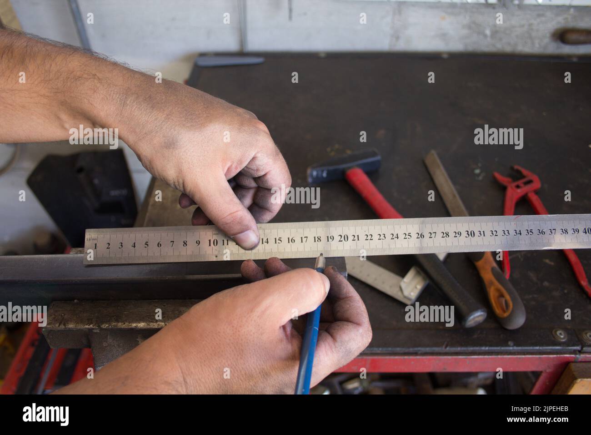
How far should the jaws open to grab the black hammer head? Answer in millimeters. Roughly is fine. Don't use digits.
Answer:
twenty-nine millimetres
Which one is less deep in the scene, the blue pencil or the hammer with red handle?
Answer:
the blue pencil
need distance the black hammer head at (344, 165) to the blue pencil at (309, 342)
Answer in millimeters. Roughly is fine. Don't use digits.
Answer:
two hundred ninety-nine millimetres
